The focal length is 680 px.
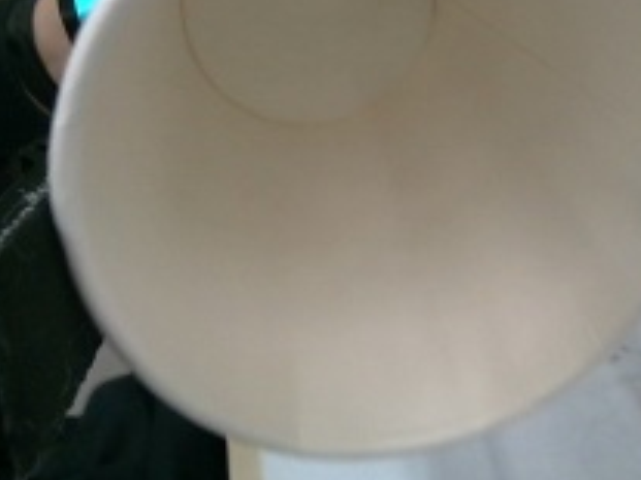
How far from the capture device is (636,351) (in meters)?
0.258

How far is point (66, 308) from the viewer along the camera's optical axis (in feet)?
0.265

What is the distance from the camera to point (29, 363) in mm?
76

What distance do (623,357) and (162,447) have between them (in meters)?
0.227

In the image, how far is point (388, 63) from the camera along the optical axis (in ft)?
0.428

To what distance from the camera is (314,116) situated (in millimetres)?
136

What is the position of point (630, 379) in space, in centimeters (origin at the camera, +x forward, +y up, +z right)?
(25.1, -5.2, 11.5)

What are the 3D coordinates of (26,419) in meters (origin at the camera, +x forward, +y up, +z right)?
(0.076, -0.020, -0.032)

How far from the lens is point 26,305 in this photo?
74 millimetres

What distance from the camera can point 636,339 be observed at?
262 mm

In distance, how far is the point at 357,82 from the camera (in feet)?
0.435

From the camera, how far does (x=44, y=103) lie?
321mm

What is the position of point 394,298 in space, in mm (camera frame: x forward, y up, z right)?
(105, -9, 12)
